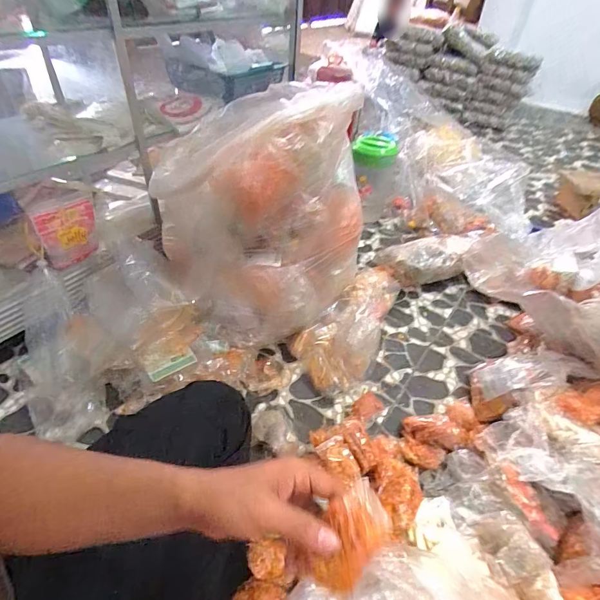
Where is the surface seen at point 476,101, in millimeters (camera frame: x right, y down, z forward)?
(1083, -1217, 2285)

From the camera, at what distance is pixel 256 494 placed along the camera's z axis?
30.3 centimetres

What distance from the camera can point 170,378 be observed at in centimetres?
74.1

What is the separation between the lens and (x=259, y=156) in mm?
639

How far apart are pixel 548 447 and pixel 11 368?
3.427ft

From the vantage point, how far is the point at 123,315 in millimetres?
753

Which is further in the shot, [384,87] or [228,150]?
[384,87]

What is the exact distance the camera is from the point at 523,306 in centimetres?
103.6

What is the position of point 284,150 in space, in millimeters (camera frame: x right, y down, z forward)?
(-26, -256, 638)

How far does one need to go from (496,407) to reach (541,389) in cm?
8.7

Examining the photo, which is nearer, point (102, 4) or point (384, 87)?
point (102, 4)

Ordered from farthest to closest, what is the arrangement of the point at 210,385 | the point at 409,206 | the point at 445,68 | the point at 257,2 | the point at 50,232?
the point at 445,68
the point at 409,206
the point at 257,2
the point at 50,232
the point at 210,385

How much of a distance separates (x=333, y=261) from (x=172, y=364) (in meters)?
0.406

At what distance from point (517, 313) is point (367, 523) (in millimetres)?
950

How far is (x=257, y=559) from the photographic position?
1.770ft

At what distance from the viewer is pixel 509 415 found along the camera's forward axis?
0.675 metres

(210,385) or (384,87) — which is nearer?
(210,385)

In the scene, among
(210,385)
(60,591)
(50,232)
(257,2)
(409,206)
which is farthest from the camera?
(409,206)

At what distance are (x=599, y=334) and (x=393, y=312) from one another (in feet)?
1.630

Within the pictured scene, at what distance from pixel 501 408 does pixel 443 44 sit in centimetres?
226.2

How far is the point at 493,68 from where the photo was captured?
2141 mm

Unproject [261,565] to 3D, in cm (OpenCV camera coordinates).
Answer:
(-5.5, 38.2, 53.7)

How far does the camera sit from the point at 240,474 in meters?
0.324
